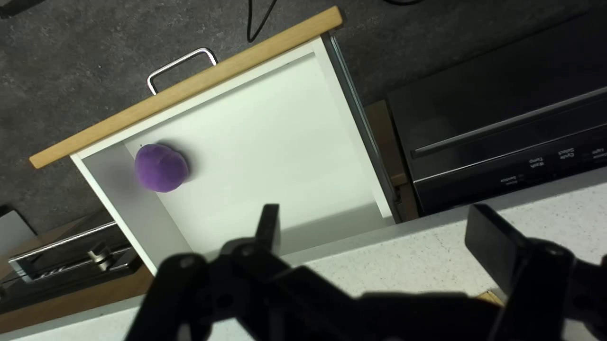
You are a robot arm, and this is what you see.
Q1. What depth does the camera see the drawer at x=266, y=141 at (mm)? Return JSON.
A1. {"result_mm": 522}

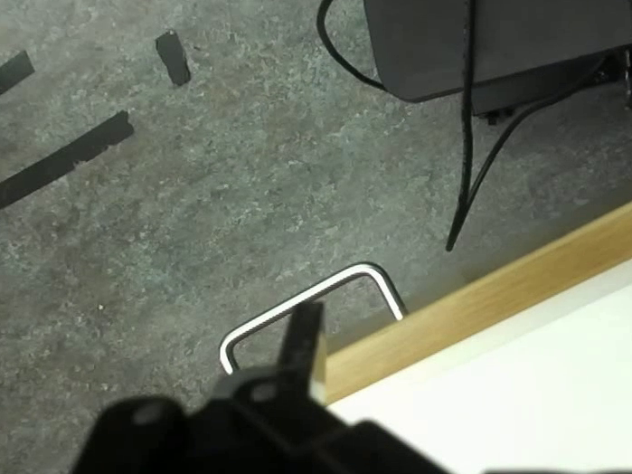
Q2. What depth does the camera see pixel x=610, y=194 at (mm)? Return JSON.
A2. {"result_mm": 962}

